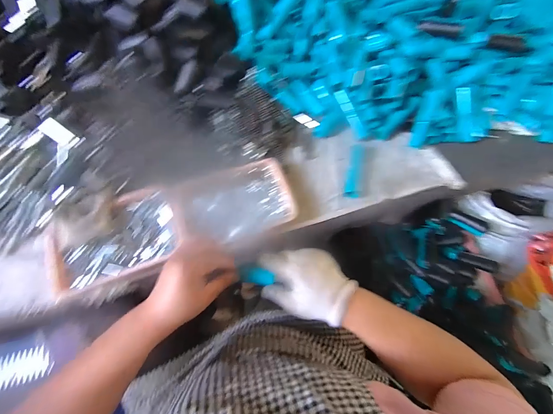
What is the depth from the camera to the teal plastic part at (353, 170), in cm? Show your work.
Edges: (357, 143), (352, 198)
True span across the view ≈ 11.8 cm
Span in the image = √((357 - 352)² + (198 - 143)²) = 55 px
Focal length ≈ 260 px
Distance from the camera = focal length × true span / span in the image = 260 × 11.8 / 55 = 55.8 cm
